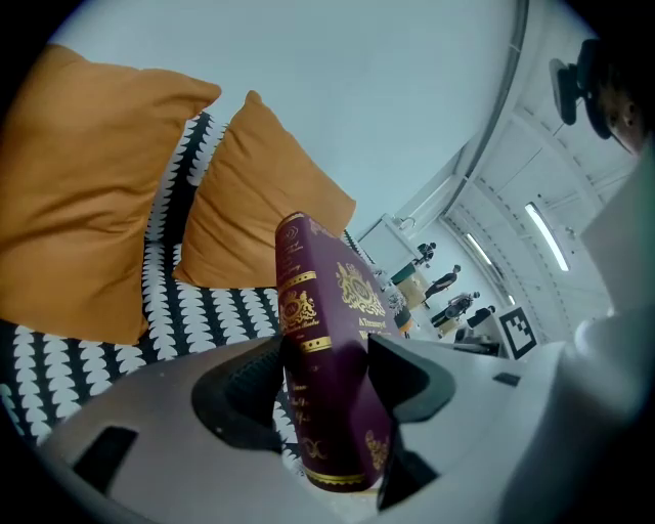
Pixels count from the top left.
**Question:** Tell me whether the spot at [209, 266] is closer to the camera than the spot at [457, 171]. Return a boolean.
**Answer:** True

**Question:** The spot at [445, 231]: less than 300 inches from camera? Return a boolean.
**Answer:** True

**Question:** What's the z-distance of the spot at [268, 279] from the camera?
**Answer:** 15.0 inches

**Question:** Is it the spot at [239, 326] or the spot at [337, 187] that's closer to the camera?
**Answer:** The spot at [239, 326]

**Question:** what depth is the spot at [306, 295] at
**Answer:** 4.1 inches

